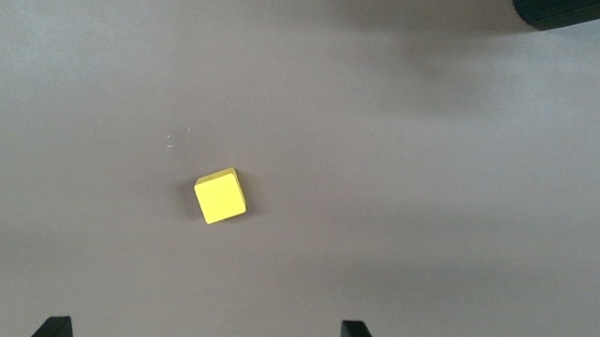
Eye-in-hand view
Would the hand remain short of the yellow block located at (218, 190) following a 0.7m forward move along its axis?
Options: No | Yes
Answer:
No
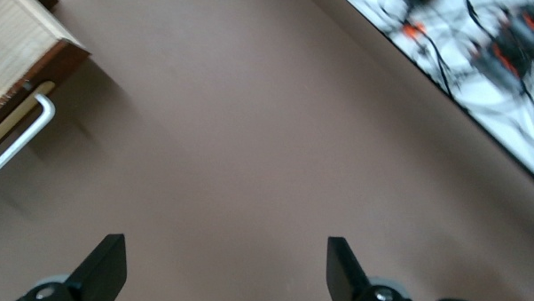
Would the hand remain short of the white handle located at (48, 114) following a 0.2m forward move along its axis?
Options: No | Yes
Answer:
Yes
